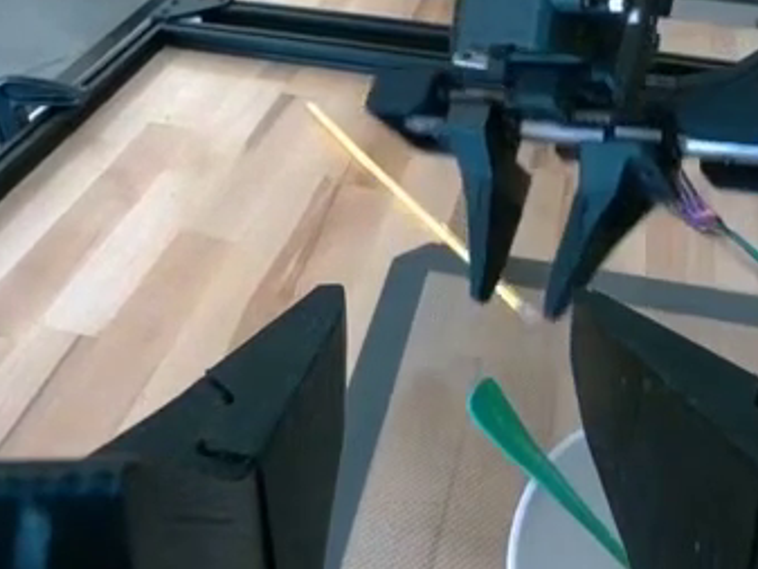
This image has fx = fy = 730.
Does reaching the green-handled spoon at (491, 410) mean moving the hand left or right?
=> With respect to the fingers, the green-handled spoon at (491, 410) is located on the right.
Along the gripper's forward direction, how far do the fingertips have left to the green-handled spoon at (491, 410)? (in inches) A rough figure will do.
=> Projected onto the approach axis, the distance from the fingertips to the green-handled spoon at (491, 410) comes to 5 inches.
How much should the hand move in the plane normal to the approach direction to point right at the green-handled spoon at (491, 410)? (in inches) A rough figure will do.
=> The in-plane displacement from the gripper axis to the green-handled spoon at (491, 410) amounts to 1 inch to the right and 4 inches down.
